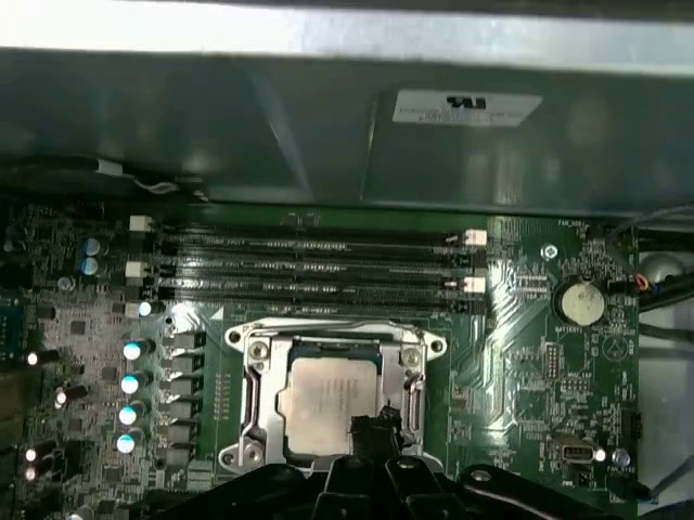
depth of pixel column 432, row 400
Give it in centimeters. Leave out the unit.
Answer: 20.2
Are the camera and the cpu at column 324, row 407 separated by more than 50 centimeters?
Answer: No.
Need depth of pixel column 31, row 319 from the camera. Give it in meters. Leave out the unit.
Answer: 0.205
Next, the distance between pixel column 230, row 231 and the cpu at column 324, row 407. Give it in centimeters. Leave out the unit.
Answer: 9.4
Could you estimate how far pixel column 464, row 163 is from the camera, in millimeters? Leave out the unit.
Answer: 137
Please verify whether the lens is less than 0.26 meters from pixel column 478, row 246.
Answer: Yes.
